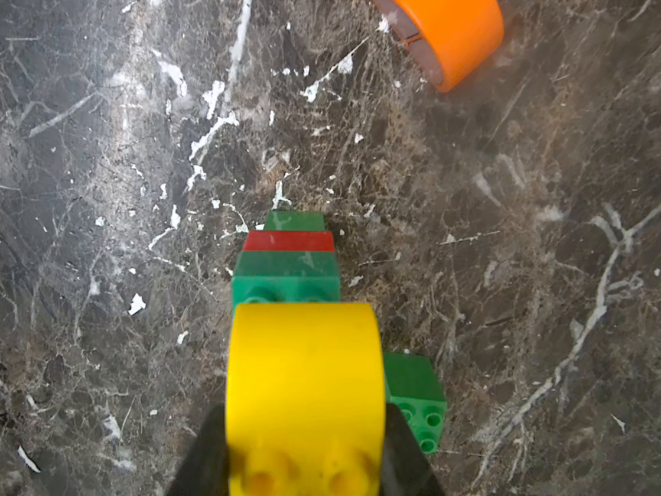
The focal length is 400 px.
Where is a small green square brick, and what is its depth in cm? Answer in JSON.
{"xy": [414, 390], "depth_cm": 22.1}
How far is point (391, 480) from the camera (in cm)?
7.3
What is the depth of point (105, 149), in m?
0.22
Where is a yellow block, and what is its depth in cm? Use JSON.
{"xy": [303, 363], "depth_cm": 8.3}
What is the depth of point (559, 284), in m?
0.24
